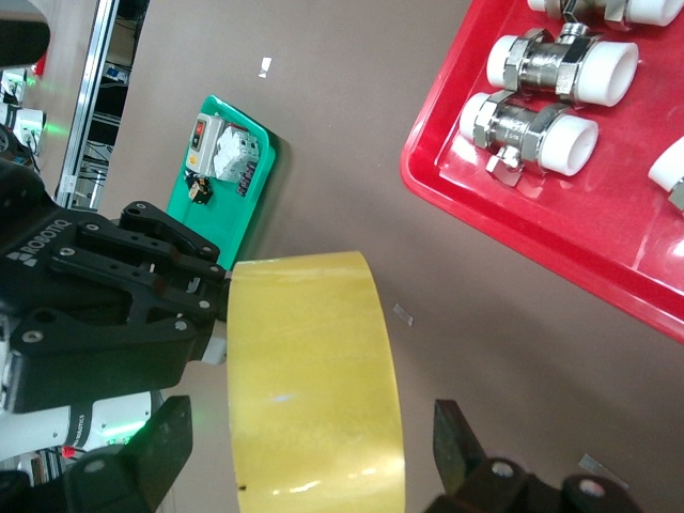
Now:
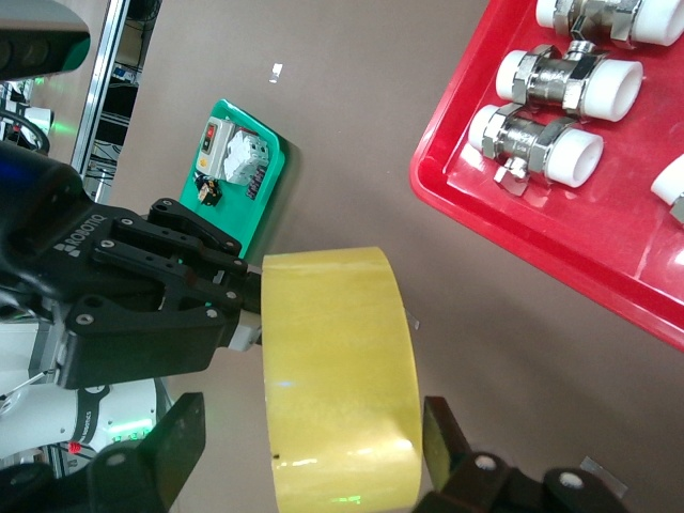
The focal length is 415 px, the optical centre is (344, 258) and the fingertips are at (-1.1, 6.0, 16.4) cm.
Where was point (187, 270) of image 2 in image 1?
[156, 279]
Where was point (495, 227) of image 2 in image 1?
[489, 219]
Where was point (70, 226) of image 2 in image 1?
[27, 232]
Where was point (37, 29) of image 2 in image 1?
out of view
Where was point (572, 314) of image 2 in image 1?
[569, 308]
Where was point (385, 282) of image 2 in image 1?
[365, 291]
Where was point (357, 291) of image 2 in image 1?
[334, 301]
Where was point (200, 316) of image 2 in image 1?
[167, 329]
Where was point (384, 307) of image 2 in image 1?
[363, 319]
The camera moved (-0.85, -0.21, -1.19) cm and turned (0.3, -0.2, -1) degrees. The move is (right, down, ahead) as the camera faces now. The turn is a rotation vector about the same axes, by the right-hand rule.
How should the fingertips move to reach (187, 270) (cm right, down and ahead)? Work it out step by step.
Match in image 1: (156, 279)
Lens distortion: small
With the camera's turn undone = (156, 279) rotated by (-0.3, 0.2, 1) degrees = (157, 278)
Parallax in x = 157 - 187 = -30 px
Pixels from centre = 157 - 344 = -187 px
Depth = (focal length * move right - pixels from centre * move ahead) / parallax = (415 * (-0.85) - (-187) * (-1.19)) / (-30) = (-352.75 - 222.53) / (-30) = -575.28 / (-30) = 19.2 cm
Right of the camera = (x - centre x) * depth / focal length = (187 - 344) * 19.2 / 415 = -7.3 cm
Down from the camera = (y - centre y) * depth / focal length = (270 - 258) * 19.2 / 415 = 0.6 cm
Offset = (right, down, depth) - fingertips = (-7.3, 0.6, 19.2) - (-1.1, 6.0, 16.4) = (-6.2, -5.4, 2.8) cm
Between the fingers? no
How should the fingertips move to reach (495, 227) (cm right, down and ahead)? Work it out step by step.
Match in image 1: (489, 219)
Lens distortion: small
With the camera's turn undone = (489, 219) rotated by (-0.3, 0.2, 1) degrees = (491, 224)
Parallax in x = 491 - 495 = -4 px, too small to triangulate
Depth by eye: about 37.2 cm
Right of the camera = (x - centre x) * depth / focal length = (495 - 344) * 37.2 / 415 = 13.5 cm
Down from the camera = (y - centre y) * depth / focal length = (227 - 258) * 37.2 / 415 = -2.8 cm
Offset = (right, down, depth) - fingertips = (13.5, -2.8, 37.2) - (-1.1, 6.0, 16.4) = (14.6, -8.8, 20.8) cm
Between the fingers? no
